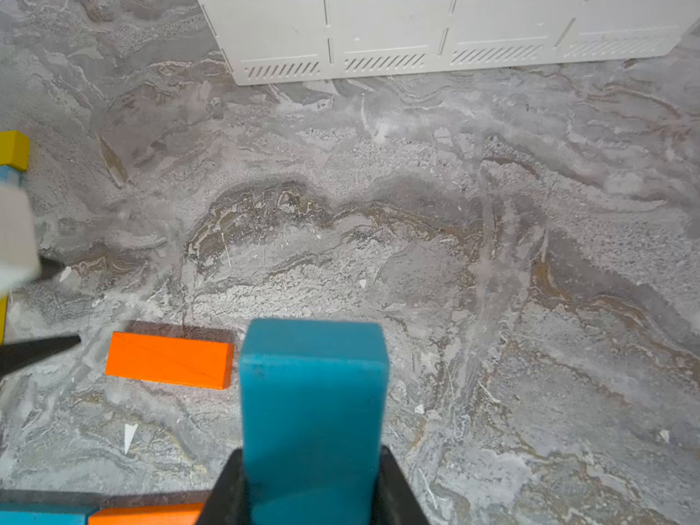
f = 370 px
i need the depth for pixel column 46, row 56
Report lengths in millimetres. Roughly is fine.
328 mm or so.
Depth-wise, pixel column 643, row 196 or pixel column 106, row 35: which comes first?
Pixel column 643, row 196 is nearer the lens.
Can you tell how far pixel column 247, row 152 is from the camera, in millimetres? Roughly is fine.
Approximately 298 mm.
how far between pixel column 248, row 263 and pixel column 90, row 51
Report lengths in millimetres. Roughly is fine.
Roughly 259 mm in a straight line.
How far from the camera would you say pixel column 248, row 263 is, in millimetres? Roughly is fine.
278 mm, roughly.
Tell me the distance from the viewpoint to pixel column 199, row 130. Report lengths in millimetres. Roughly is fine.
Its depth is about 304 mm.
